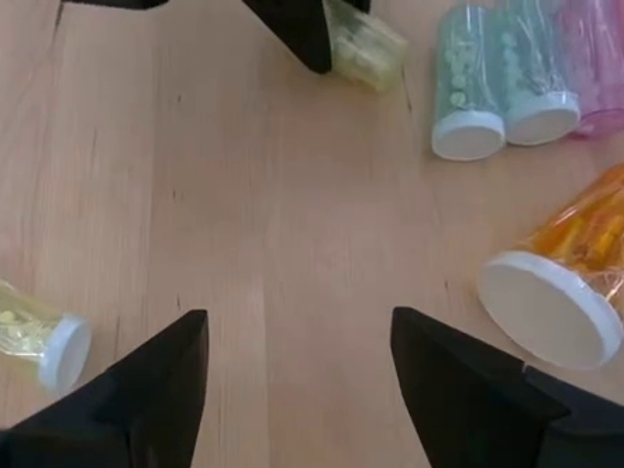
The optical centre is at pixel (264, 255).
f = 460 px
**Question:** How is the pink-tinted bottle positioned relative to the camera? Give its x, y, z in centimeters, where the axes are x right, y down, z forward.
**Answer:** 13.5, -7.6, 17.9

